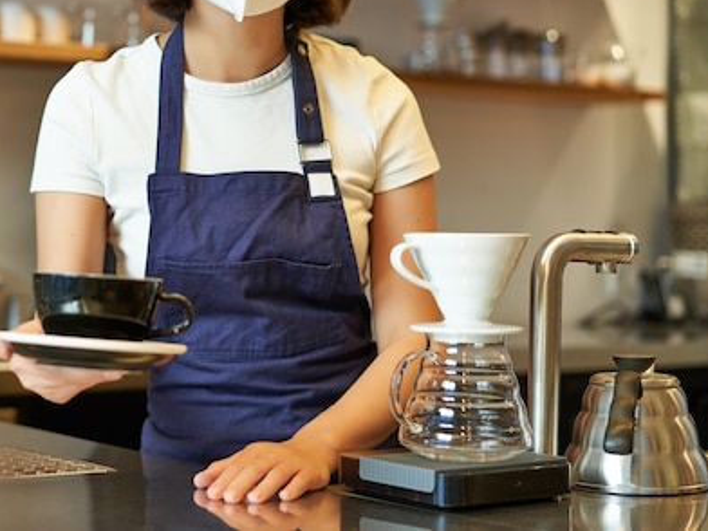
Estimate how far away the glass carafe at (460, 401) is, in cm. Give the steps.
Endpoints: (389, 401), (524, 402)
Actual span: about 13.6 cm
Span in the image = sqrt((524 - 389)^2 + (402 - 401)^2) = 135 px
Focal length: about 1680 px
Depth = focal length * actual span / span in the image = 1680 * 13.6 / 135 = 169.2 cm
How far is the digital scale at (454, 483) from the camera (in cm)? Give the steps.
Endpoints: (339, 476), (570, 481)
Actual span: about 23.1 cm
Span in the image = sqrt((570 - 339)^2 + (481 - 476)^2) = 231 px
Depth = focal length * actual span / span in the image = 1680 * 23.1 / 231 = 168.0 cm
